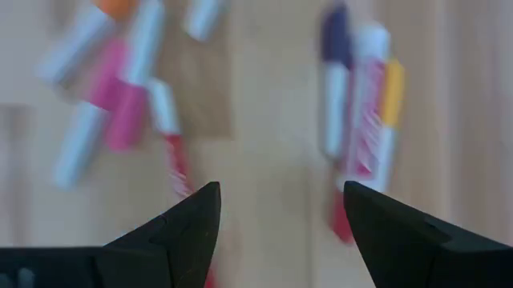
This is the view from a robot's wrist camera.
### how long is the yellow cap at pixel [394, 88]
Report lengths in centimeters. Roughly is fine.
4 cm

